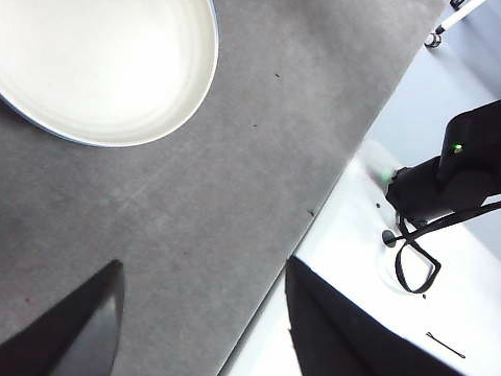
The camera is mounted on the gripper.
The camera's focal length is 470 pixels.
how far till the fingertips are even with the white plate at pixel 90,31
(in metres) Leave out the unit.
0.311
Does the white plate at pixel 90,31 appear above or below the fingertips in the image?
above
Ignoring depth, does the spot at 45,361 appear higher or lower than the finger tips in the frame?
lower
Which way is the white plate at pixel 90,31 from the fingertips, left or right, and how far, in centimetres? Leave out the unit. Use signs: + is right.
-10.0
